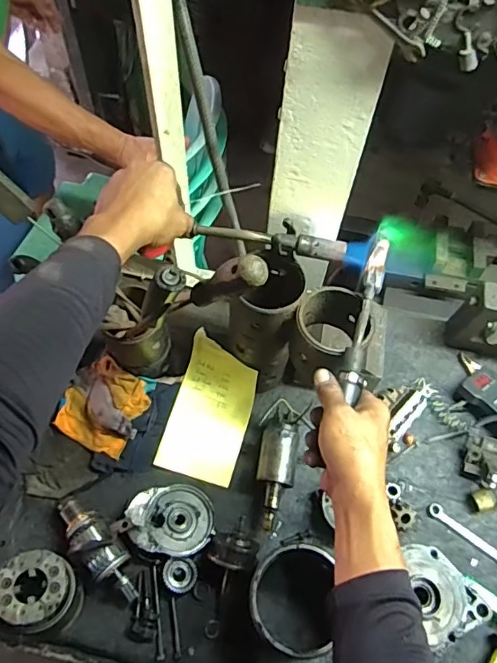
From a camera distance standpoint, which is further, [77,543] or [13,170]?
[13,170]

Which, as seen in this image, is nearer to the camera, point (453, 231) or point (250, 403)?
point (250, 403)

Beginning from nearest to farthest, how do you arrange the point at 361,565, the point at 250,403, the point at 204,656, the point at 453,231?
the point at 361,565 < the point at 204,656 < the point at 250,403 < the point at 453,231

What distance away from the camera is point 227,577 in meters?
0.641

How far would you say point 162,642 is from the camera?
2.023ft

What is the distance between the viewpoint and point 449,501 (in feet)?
2.332

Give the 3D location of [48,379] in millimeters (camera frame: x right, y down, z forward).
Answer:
(-149, 36, 381)

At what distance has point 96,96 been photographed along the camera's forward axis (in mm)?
2084

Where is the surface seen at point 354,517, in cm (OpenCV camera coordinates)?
(8.9, 15.5, 42.5)

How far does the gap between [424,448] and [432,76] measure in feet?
6.697

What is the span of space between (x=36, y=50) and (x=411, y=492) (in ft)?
7.000

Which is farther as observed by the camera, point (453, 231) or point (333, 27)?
point (453, 231)

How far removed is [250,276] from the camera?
40.1 cm

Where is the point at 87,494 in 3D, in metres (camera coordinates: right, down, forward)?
(-0.220, 0.223, 0.697)

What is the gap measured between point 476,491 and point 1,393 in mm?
629

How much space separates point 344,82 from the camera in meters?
0.669

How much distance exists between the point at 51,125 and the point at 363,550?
84.6 centimetres

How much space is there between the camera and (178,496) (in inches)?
26.89

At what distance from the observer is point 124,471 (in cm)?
71.2

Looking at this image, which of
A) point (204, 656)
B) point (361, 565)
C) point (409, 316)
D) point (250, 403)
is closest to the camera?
point (361, 565)

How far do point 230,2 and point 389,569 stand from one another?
2.191 meters

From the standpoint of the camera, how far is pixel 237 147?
7.539ft

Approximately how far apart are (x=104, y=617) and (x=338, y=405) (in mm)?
416
